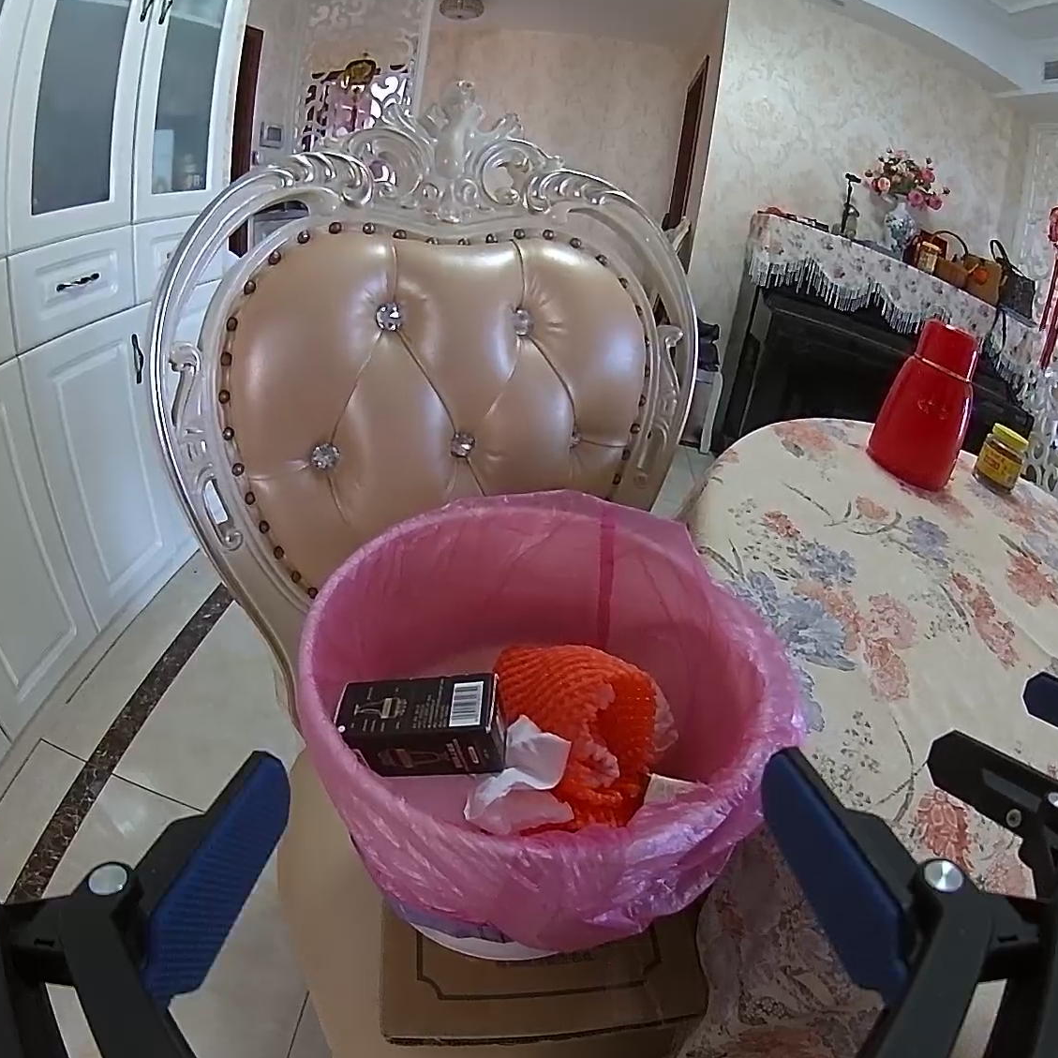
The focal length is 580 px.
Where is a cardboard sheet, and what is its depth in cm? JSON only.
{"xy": [539, 992], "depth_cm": 32.6}
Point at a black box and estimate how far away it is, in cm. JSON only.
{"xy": [426, 721], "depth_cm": 27.9}
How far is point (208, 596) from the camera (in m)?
1.441
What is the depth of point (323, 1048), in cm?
62.2
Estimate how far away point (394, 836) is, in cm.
20.7
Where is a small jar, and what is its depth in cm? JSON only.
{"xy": [1003, 458], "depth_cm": 72.2}
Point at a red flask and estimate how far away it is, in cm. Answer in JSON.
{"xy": [928, 407], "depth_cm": 61.5}
